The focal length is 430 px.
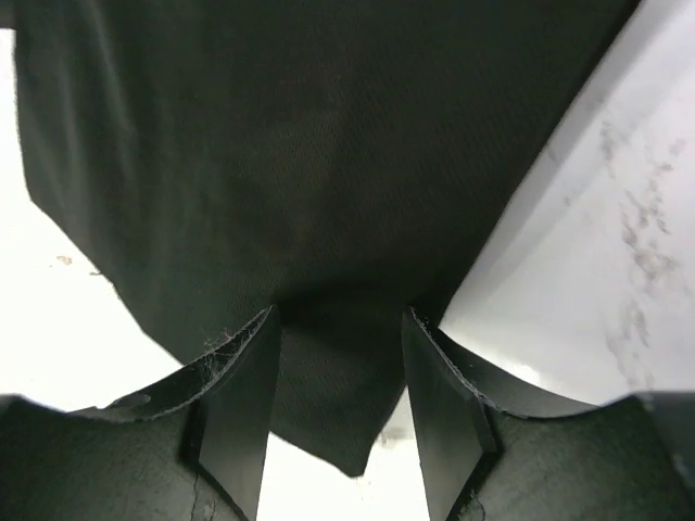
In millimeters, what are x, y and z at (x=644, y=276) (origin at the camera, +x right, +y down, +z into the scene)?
(84, 4, 118)

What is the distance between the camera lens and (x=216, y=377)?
8.8cm

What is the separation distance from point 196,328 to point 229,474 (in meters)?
0.097

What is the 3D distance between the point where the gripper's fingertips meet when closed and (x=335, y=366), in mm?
24

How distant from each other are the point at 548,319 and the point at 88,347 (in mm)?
305

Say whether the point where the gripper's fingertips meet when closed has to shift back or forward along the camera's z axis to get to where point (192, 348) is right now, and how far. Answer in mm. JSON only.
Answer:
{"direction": "forward", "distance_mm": 28}

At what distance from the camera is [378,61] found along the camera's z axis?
4.79 inches

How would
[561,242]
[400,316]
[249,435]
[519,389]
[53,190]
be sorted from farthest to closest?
1. [53,190]
2. [400,316]
3. [561,242]
4. [249,435]
5. [519,389]

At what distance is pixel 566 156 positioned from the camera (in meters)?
0.120

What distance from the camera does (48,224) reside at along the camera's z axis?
0.287 metres

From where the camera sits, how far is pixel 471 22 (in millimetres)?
112

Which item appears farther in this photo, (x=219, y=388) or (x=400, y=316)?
(x=400, y=316)

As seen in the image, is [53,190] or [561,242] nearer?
[561,242]

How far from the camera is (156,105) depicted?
6.32 inches

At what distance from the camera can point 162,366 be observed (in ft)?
0.849

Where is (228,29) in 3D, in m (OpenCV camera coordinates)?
(-0.038, -0.076, 0.138)

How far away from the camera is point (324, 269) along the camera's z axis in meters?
0.147

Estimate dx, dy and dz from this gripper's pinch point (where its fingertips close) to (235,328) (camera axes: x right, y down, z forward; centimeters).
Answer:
(-4.1, 0.5, 1.6)

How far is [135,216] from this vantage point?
180mm

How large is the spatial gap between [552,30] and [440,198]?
2.02 inches

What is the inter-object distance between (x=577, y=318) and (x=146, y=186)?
0.546 feet

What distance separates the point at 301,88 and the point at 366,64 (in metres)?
0.022

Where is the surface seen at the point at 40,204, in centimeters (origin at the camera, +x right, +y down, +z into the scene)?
(-16.9, -3.2, 23.3)

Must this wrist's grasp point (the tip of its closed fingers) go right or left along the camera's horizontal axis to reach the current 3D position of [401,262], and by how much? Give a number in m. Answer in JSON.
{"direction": "right", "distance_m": 0.020}

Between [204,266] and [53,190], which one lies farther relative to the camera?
[53,190]

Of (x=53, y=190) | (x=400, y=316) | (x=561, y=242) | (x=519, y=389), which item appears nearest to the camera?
(x=519, y=389)
